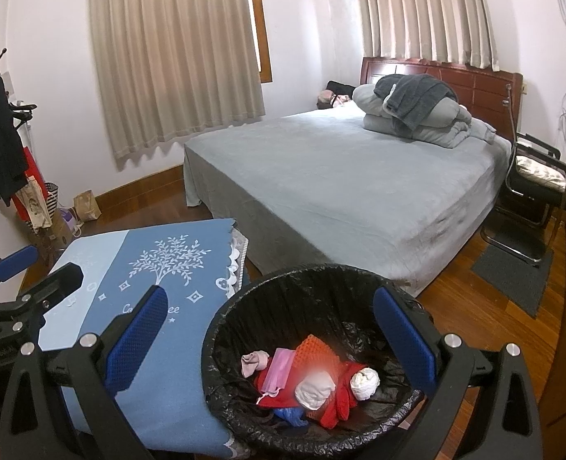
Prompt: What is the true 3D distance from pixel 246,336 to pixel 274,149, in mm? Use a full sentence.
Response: Pixel 246,336 and pixel 274,149 are 1039 millimeters apart.

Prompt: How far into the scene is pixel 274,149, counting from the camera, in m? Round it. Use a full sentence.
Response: The range from the camera to pixel 274,149 is 1.26 meters.

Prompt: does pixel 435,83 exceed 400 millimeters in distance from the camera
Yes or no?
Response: yes

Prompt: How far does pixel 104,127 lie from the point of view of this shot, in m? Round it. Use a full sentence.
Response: From the viewpoint of this photo, pixel 104,127 is 1.65 meters away.

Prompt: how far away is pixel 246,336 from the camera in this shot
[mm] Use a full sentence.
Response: Pixel 246,336 appears at a camera distance of 420 millimeters.

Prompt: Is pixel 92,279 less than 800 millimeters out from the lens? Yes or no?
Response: yes

